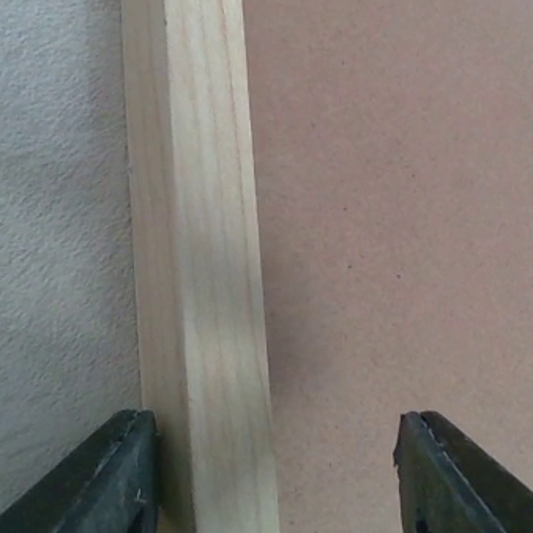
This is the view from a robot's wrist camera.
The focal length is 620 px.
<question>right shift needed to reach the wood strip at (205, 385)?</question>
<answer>no</answer>
